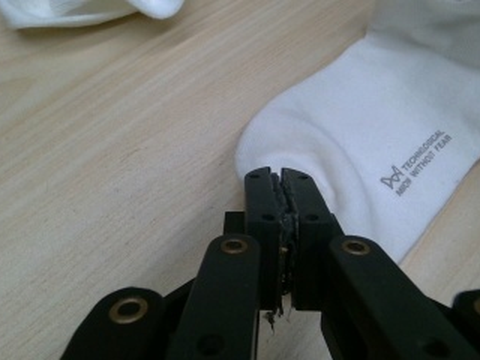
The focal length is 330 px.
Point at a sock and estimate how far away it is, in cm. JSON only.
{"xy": [387, 123], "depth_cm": 15.2}
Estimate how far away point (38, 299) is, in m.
0.10
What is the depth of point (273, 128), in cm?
12.7
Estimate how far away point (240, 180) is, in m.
0.13
